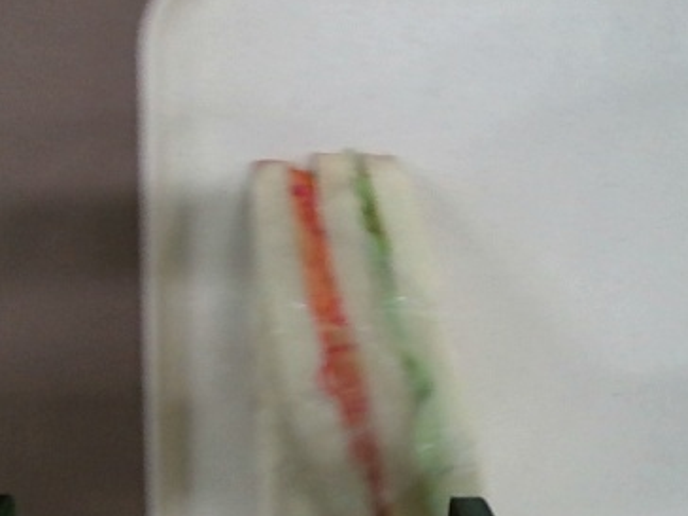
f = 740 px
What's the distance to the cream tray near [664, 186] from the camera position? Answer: 249 millimetres
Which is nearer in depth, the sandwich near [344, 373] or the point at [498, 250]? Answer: The sandwich near [344, 373]
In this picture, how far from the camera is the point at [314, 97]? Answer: 241 millimetres
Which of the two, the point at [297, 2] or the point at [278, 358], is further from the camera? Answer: The point at [297, 2]
